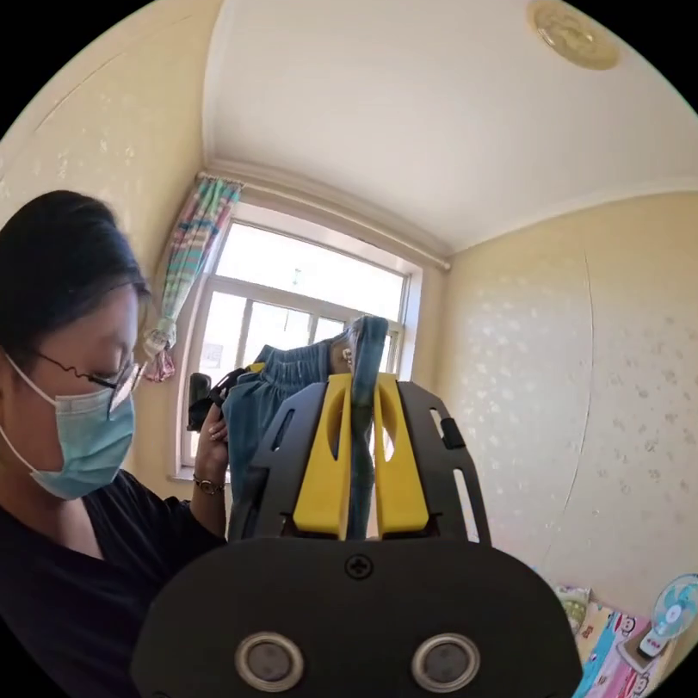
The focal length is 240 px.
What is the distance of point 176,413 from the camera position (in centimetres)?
124.1

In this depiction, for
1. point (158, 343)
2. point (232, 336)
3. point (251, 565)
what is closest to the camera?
point (251, 565)

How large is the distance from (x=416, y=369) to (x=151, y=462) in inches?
82.49

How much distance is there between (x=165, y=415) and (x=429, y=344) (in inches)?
81.83

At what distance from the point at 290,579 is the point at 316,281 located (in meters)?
1.99

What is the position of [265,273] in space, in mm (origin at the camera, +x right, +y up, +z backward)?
(-636, 589, -1761)

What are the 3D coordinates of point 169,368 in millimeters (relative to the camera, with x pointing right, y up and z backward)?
(-1059, -81, -1194)

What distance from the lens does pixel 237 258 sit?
1.69 m

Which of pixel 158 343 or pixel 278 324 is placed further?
pixel 278 324

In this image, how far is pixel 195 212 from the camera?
1.26 meters

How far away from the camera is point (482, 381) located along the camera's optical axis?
1601 millimetres

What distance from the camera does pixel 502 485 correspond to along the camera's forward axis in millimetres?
1203

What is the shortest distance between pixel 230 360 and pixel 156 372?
1.756 feet

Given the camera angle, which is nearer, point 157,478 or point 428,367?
point 157,478

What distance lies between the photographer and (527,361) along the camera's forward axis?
1311 millimetres

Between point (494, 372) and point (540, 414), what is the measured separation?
18.16 inches

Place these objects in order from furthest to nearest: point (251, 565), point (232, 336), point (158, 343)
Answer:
point (232, 336), point (158, 343), point (251, 565)

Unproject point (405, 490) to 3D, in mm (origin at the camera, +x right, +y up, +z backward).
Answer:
(17, -41, -61)

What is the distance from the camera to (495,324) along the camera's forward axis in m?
1.60

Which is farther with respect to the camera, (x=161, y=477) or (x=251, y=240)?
(x=251, y=240)

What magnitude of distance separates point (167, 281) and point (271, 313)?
2.515 feet

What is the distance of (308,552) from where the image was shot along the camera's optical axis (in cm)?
4.2

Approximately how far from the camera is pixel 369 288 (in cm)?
212.0
